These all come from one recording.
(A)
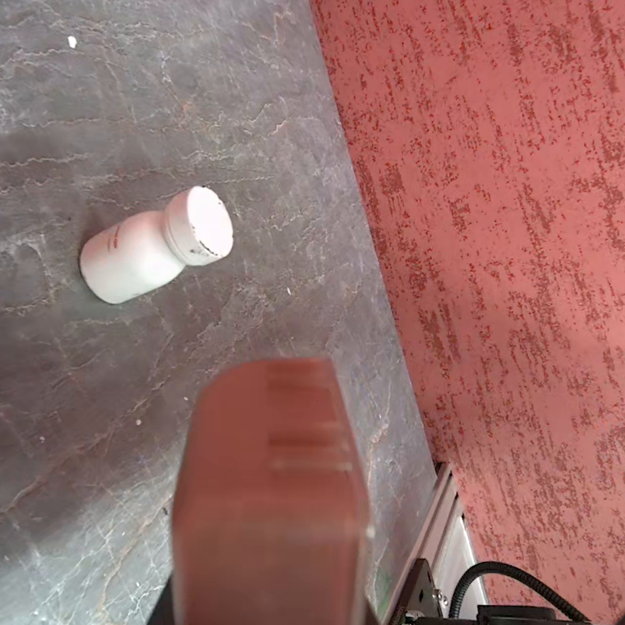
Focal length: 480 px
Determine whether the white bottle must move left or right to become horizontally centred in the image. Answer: right
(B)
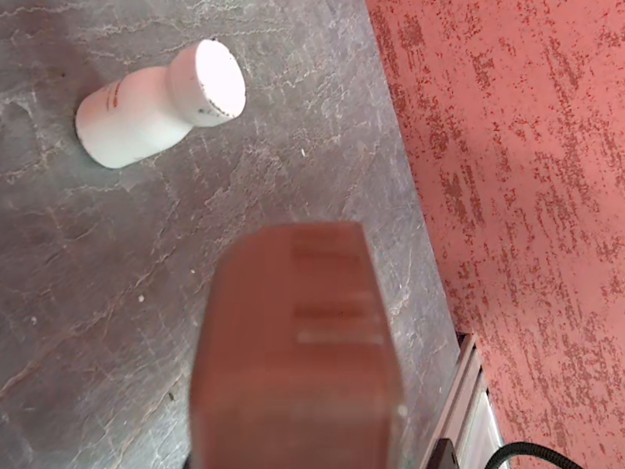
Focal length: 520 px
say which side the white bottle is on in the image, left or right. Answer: left
